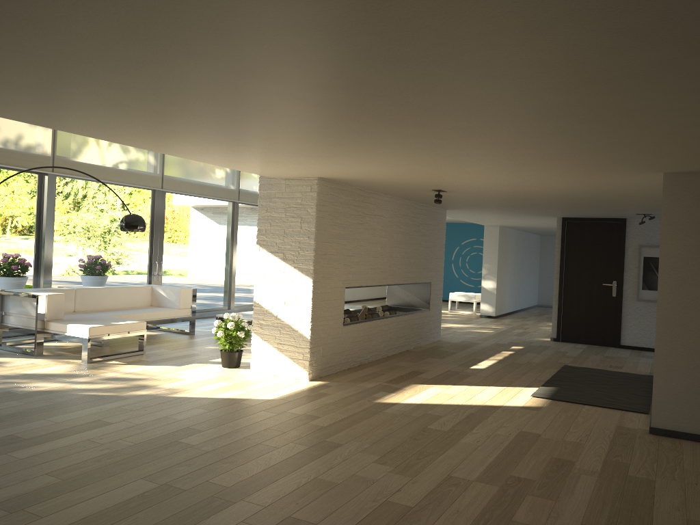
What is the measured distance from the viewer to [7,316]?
6764 millimetres

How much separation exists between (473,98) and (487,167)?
2.09 meters

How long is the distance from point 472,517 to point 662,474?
1.50 metres

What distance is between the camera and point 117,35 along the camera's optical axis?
2.07 meters

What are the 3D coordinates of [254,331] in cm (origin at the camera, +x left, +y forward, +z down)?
(96, 610, 77)

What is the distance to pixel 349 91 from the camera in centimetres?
265

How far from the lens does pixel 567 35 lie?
1879 mm

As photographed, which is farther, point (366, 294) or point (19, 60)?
point (366, 294)

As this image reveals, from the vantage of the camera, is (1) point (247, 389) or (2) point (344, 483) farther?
(1) point (247, 389)

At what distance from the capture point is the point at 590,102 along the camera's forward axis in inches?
104

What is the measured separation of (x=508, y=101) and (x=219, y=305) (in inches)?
348

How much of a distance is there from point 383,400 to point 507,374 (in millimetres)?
2051

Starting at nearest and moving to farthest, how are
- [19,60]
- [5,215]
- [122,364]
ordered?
[19,60] < [122,364] < [5,215]

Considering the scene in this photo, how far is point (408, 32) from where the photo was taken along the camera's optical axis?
191 centimetres

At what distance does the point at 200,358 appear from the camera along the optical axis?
22.0ft

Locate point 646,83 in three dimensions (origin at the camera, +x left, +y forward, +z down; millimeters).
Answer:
(-1142, 2336, -659)

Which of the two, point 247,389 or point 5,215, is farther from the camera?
point 5,215

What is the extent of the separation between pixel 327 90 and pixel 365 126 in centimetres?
73

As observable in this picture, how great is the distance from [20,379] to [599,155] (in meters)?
5.04

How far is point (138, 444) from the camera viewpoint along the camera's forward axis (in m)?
3.75

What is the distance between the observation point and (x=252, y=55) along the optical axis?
7.25 ft

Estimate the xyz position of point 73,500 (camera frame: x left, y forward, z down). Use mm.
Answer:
(1324, 2904, 1179)

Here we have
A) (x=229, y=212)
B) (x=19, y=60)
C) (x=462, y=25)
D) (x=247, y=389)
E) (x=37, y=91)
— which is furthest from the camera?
(x=229, y=212)
